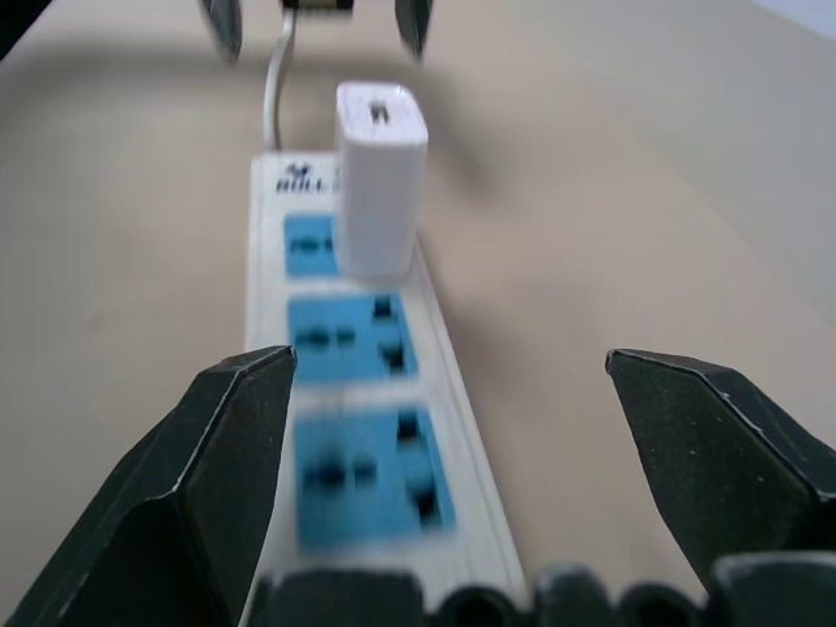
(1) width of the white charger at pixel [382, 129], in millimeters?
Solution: My estimate is 25 mm.
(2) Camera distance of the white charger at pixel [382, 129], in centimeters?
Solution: I'd estimate 15.1 cm.
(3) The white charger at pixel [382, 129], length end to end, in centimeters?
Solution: I make the white charger at pixel [382, 129] about 6.2 cm.
